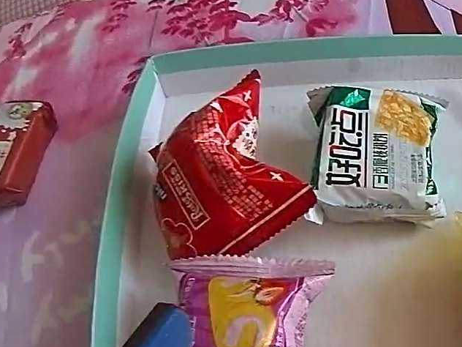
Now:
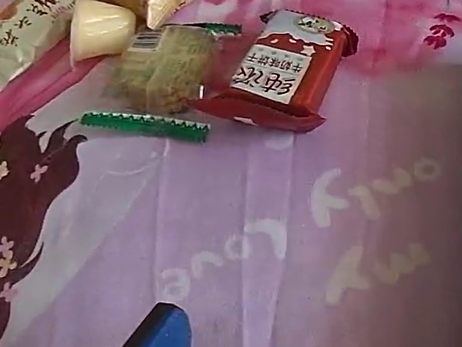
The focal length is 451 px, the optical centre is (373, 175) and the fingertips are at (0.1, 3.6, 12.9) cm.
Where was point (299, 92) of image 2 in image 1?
[0, 175]
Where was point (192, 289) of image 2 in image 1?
out of view
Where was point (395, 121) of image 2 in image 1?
[85, 177]
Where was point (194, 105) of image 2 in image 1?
out of view
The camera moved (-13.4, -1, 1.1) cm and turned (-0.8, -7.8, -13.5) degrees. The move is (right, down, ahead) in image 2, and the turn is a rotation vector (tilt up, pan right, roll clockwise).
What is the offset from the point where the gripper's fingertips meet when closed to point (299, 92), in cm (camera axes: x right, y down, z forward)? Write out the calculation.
In image 1: (0, 175)
Lens distortion: too large to triangulate
Depth ≈ 19.1 cm
Right of the camera = (x - centre x) × depth / focal length = (299 - 373) × 19.1 / 451 = -3.1 cm
Down from the camera = (y - centre y) × depth / focal length = (92 - 175) × 19.1 / 451 = -3.5 cm
Offset = (right, down, depth) - fingertips = (-3.1, -3.5, 19.1) - (0.1, 3.6, 12.9) = (-3.2, -7.1, 6.2) cm
Between the fingers? no
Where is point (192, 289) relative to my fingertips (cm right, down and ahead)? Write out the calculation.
In image 1: out of view, so can't triangulate
Depth ≈ 16.3 cm
Right of the camera ≈ -7.1 cm
Down from the camera ≈ 4.4 cm
Offset = (right, down, depth) - fingertips = (-7.1, 4.4, 16.3) - (0.1, 3.6, 12.9) = (-7.2, 0.8, 3.4) cm
Between the fingers? no
